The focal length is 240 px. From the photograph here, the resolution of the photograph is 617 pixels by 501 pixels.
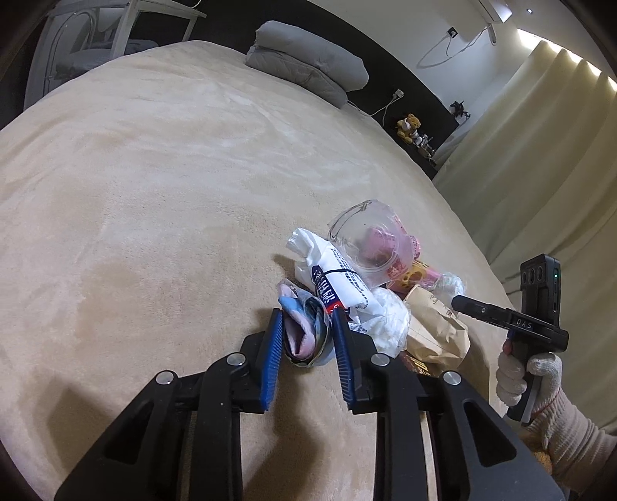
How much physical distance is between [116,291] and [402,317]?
19.3 centimetres

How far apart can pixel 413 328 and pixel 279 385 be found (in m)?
0.14

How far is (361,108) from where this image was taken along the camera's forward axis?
161.7 cm

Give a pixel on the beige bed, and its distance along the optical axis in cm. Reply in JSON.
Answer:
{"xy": [154, 193], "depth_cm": 16.0}

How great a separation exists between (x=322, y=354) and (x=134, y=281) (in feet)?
0.37

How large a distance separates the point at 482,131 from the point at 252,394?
2312 millimetres

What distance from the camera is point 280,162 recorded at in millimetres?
299

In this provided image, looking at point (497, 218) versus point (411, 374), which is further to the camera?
point (497, 218)

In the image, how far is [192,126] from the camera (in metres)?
0.25

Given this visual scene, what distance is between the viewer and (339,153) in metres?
0.47

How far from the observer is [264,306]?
0.520 feet

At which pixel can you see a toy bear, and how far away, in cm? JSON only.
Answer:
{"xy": [409, 125], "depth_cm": 169.7}

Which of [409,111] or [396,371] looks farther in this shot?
[409,111]

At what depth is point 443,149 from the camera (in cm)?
192.0

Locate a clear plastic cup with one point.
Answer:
[370,243]

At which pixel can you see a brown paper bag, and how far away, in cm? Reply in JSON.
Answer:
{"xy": [436, 328], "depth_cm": 20.3}

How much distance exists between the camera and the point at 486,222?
136.7 centimetres

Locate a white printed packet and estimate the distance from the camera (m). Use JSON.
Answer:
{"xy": [336, 278], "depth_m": 0.153}

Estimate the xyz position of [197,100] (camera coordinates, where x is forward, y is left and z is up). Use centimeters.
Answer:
(31.0, 19.3, 26.9)

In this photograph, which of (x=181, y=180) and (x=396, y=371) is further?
(x=181, y=180)

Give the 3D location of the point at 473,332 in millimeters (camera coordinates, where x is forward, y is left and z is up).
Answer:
(331, -288, -132)

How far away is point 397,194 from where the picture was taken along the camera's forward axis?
0.51m
